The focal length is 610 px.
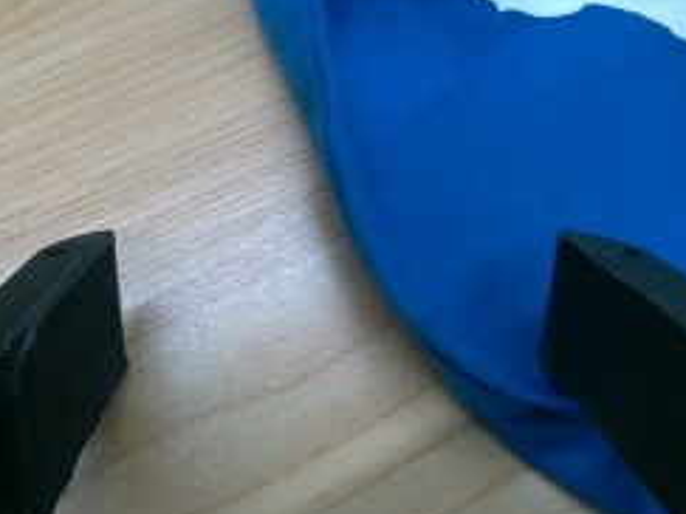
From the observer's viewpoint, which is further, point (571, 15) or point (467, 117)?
point (571, 15)

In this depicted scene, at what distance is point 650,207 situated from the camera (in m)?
0.108

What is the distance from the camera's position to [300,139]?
0.404 feet

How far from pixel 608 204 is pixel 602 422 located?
4.0cm

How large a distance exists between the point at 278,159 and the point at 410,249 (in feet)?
0.119

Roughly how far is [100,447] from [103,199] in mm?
46

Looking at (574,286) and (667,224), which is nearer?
(574,286)

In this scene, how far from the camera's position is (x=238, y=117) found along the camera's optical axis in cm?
12.4

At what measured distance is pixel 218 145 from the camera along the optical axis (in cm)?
12.1

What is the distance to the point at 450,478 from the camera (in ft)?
0.328

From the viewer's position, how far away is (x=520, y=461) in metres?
0.101

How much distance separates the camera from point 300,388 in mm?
103

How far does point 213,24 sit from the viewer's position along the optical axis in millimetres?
134

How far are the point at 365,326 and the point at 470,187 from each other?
0.030 m

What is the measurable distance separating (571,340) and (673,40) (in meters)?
0.082

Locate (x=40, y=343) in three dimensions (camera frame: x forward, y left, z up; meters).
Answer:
(0.064, 0.033, -0.009)

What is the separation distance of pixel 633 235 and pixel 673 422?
42mm

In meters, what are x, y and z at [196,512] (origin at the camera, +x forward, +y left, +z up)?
(0.093, 0.023, -0.039)

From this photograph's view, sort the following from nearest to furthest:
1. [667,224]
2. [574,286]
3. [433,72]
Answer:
[574,286] → [667,224] → [433,72]

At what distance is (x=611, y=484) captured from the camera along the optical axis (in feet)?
0.306

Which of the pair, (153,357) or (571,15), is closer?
(153,357)

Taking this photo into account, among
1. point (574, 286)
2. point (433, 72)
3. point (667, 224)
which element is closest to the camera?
point (574, 286)

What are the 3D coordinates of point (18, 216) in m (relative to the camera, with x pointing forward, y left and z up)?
(0.109, 0.061, 0.008)
